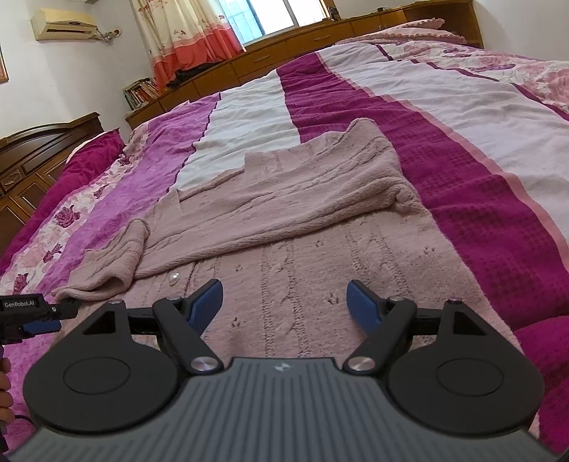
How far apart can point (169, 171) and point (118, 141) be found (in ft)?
3.116

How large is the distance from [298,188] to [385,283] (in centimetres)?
15.4

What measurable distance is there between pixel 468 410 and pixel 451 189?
19.6 cm

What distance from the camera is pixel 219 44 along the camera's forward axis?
81.52 inches

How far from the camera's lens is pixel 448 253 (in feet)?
0.450

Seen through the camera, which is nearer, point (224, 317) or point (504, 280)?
point (504, 280)

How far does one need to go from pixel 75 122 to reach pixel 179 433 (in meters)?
2.208

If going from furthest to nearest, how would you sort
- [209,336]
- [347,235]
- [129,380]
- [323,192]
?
[323,192], [347,235], [209,336], [129,380]

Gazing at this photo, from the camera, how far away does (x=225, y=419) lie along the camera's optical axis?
3.9 cm

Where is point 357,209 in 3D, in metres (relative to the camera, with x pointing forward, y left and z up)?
(0.209, -0.059, 0.009)

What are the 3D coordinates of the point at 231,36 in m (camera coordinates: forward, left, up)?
(2.125, 0.523, 1.827)

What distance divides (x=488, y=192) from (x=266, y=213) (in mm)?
207

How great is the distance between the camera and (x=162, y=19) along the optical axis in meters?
1.859

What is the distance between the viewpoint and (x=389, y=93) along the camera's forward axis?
0.437 meters

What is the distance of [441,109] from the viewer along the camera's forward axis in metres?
0.303

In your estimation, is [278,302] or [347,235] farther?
[347,235]

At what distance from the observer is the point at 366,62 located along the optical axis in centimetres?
76.0

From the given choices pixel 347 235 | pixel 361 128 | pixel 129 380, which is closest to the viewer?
pixel 129 380

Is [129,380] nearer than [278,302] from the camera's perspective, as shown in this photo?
Yes

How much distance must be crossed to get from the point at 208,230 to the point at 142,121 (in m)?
2.558

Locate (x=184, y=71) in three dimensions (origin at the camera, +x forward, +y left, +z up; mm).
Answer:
(2077, 935, 1402)

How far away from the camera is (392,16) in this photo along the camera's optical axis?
1661mm

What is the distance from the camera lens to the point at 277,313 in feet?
0.552
